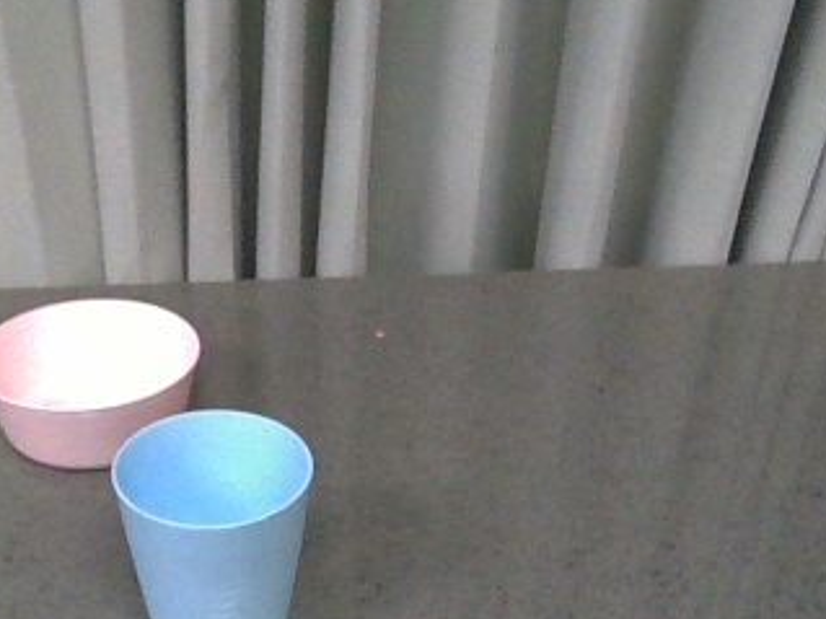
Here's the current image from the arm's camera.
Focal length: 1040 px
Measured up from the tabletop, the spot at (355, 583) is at 0 cm.
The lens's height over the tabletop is 30 cm.
